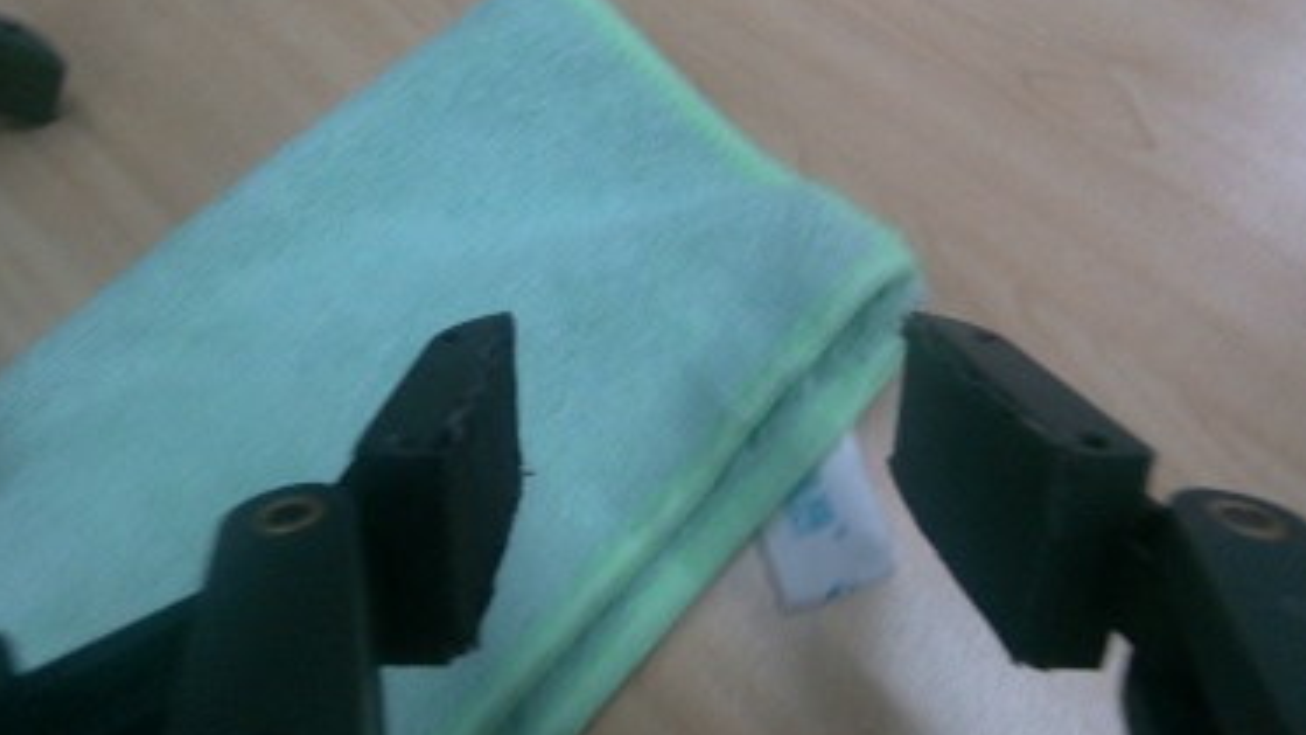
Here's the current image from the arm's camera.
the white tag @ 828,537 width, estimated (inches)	0.8
